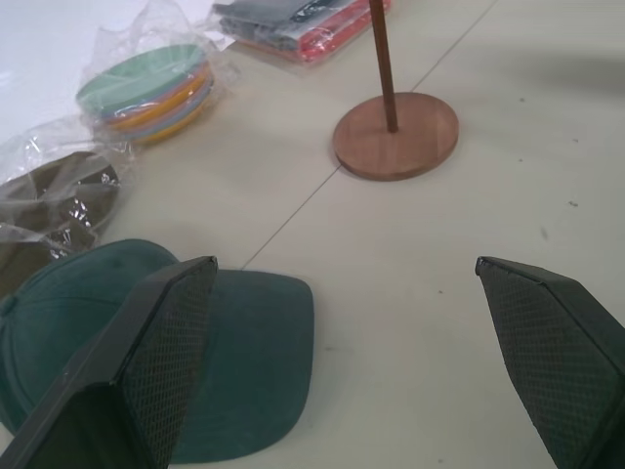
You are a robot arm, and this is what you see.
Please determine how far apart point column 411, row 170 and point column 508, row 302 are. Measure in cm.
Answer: That's roughly 30.8 cm.
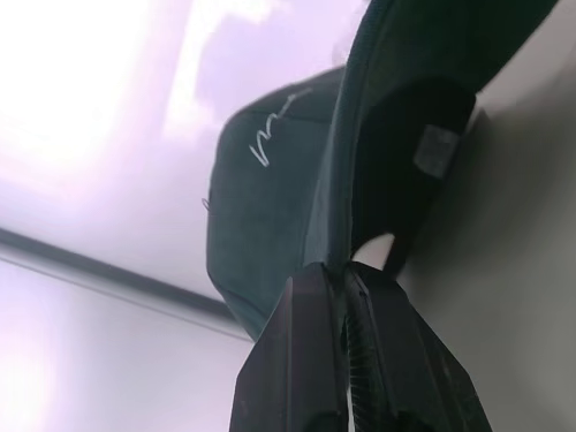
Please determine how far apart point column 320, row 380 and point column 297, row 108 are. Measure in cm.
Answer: That's roughly 16.3 cm.
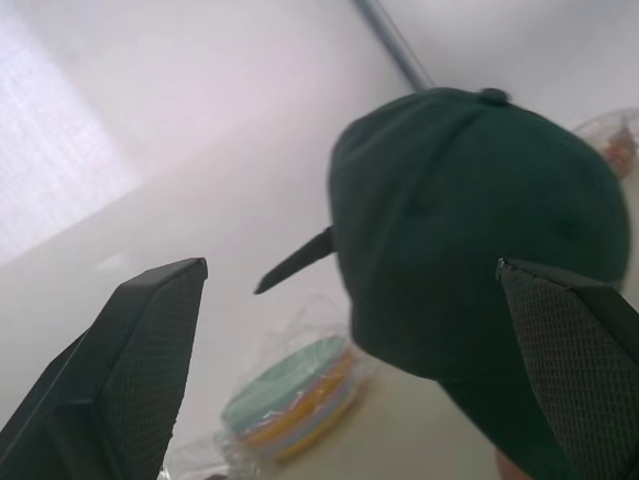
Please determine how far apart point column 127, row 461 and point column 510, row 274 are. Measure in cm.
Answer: That's roughly 8.7 cm.
